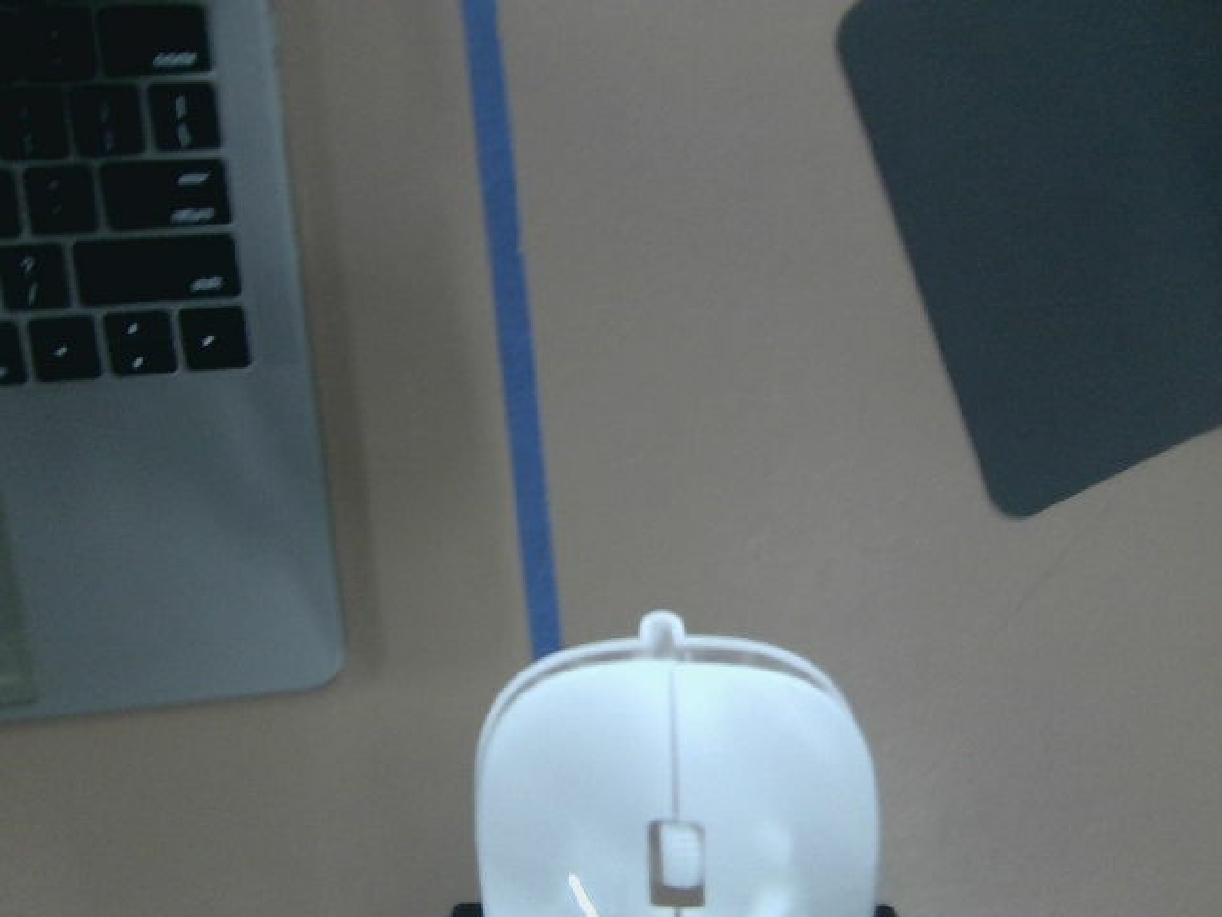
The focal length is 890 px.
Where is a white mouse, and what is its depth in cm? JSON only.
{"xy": [669, 772], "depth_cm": 14.1}
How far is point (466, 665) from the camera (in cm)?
27.6
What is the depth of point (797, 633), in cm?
28.6
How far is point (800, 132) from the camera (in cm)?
25.5
